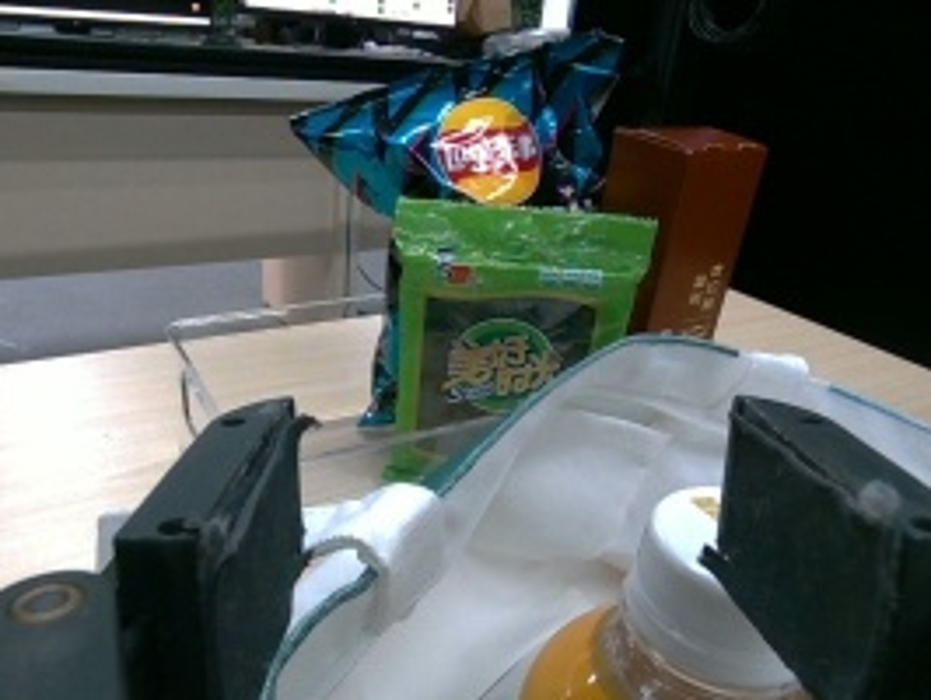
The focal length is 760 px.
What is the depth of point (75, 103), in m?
1.402
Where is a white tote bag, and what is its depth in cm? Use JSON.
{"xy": [428, 694], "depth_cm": 28.4}
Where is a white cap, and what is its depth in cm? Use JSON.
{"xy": [684, 614], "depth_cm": 11.6}
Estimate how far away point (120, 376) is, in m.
0.507
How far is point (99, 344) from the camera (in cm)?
199.0
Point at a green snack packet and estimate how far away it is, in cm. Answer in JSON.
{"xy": [519, 278], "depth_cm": 34.2}
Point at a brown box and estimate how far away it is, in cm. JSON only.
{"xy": [684, 169], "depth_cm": 33.0}
